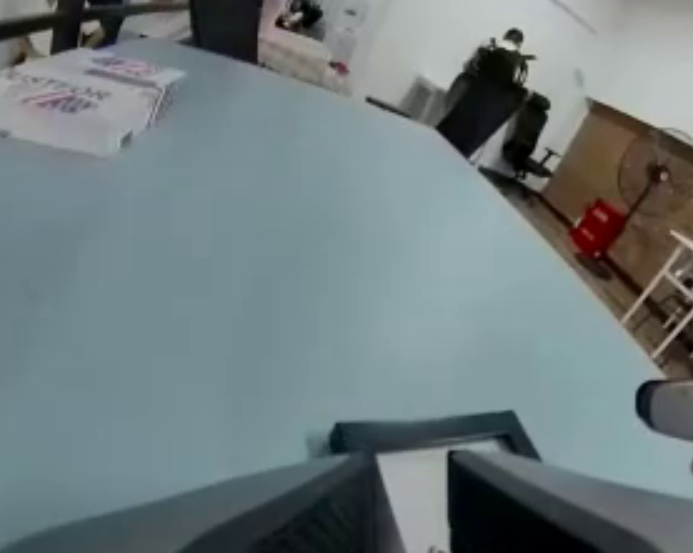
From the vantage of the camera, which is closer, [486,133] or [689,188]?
[486,133]

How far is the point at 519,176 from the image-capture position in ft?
12.850

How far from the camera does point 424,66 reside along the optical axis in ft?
10.492

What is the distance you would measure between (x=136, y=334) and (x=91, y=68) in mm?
376

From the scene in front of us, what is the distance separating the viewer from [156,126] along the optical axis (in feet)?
1.269

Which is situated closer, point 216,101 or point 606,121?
point 216,101

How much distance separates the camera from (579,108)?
3.452 metres

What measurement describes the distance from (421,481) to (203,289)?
16.3cm

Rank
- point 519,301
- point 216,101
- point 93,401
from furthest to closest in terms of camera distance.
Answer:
point 216,101 → point 519,301 → point 93,401

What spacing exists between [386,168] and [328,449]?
1.470 feet

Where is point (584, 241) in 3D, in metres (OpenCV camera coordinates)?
(2.218, -0.331, 3.063)

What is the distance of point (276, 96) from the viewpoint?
2.196 feet

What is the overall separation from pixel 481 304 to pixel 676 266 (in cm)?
265.3

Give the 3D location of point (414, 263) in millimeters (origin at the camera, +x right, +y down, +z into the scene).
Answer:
(62, -12, 342)

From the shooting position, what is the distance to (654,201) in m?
2.458

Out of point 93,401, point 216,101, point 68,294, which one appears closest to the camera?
point 93,401

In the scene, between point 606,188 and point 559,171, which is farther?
point 559,171

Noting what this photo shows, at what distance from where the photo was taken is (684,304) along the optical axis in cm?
187.9

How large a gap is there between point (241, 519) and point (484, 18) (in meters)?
3.974

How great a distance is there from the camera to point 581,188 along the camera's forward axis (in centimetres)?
338.7

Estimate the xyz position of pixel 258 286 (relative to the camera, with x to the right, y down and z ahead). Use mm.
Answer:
(-57, 7, 247)

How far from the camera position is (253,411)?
17.5cm

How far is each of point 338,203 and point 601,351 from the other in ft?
1.036
